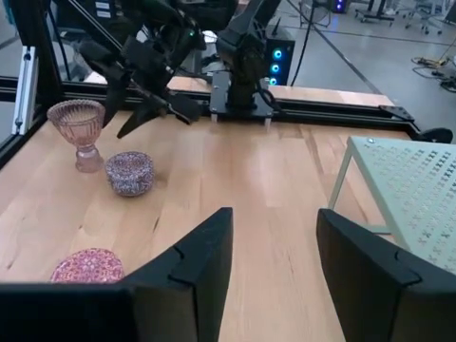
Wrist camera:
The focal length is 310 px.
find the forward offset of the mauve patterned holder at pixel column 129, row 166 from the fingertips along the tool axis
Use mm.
Around 289 mm
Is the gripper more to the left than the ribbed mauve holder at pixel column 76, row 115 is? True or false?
False
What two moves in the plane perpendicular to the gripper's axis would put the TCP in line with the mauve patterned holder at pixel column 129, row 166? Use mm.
Left: 171 mm and down: 85 mm
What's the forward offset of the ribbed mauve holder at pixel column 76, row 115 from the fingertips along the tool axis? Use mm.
Around 326 mm
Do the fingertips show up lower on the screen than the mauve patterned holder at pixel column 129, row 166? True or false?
True
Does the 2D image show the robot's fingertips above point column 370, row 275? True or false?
True
